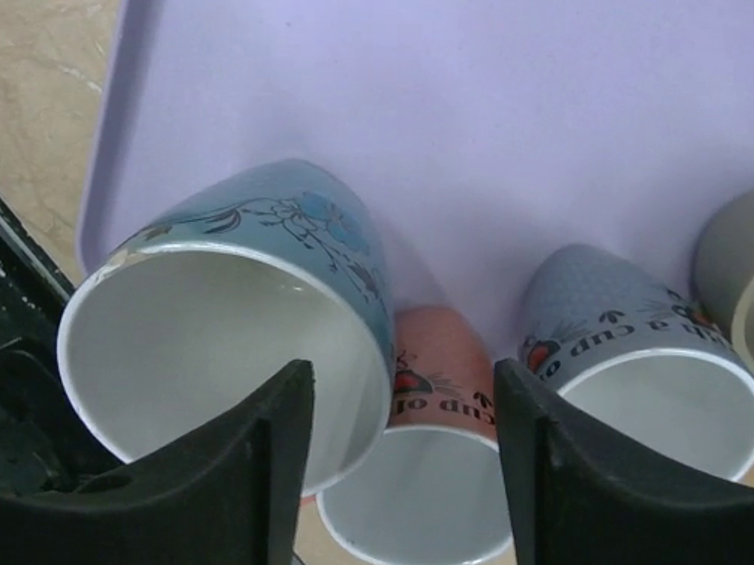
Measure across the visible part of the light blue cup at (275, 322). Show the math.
True span ~ 7.2 cm
Edge pixels: (81, 285), (392, 345)
Span in pixels = sqrt((392 - 81)**2 + (345 - 285)**2) = 317 px
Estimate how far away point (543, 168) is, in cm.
22.0
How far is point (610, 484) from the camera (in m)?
0.069
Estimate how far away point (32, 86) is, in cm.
21.3
